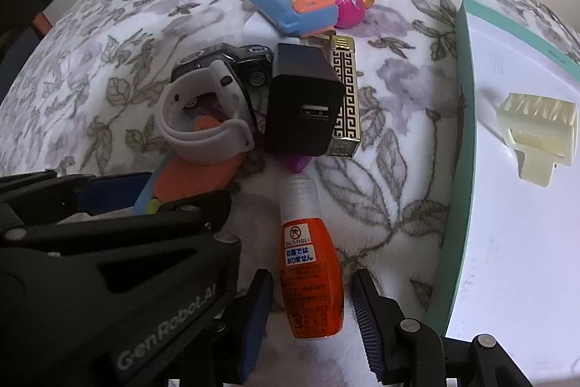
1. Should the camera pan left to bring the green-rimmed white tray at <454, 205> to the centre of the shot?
no
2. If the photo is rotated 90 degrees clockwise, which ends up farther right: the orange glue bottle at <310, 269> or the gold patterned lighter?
the gold patterned lighter
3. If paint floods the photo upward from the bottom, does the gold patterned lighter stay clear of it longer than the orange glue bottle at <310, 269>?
yes
